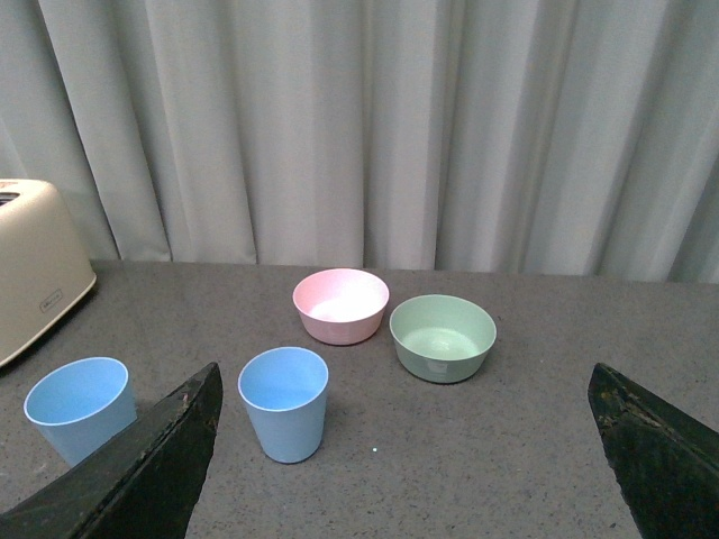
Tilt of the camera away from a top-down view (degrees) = 61°
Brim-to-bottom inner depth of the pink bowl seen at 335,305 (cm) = 5 cm
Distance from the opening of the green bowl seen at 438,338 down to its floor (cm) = 4 cm
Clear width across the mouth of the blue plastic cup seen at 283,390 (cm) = 7 cm
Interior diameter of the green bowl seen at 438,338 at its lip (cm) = 11 cm
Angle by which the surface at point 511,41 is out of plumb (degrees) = 3°
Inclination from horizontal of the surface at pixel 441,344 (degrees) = 8°
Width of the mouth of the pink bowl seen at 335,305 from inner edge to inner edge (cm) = 12 cm
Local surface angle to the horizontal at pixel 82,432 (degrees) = 81°
